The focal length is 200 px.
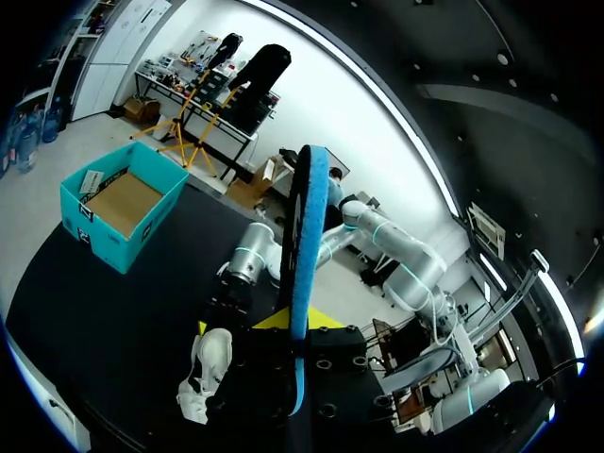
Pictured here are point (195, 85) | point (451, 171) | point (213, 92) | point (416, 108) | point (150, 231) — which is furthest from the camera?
point (451, 171)

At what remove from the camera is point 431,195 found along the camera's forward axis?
3574 mm

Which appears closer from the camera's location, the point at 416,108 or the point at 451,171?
the point at 416,108

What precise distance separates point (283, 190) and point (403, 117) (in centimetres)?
234.9

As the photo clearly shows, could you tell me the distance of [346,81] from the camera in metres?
2.338

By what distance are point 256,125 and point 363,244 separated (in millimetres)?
3298

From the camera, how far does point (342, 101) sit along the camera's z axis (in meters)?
2.531

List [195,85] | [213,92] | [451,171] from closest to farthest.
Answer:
[195,85], [213,92], [451,171]

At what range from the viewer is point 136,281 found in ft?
1.287

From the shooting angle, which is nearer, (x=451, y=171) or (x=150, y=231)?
(x=150, y=231)

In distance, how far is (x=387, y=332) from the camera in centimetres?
117.7

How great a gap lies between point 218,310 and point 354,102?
3.206 m

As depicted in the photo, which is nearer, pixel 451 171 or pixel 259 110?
pixel 259 110

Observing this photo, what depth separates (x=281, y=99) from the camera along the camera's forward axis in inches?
97.10

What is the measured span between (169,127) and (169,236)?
2614 mm

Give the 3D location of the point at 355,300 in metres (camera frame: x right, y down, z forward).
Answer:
(0.863, 1.084, 2.919)

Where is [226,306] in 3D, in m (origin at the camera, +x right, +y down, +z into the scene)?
(-0.192, 0.193, 0.465)

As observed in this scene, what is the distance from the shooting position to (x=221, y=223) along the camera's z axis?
83.8cm

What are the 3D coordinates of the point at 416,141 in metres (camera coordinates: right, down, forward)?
(1.900, -1.478, 2.613)

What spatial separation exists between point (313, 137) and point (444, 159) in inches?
92.46

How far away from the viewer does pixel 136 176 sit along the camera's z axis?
1.947ft

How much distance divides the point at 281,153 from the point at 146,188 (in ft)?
7.823

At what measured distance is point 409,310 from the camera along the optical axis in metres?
0.467
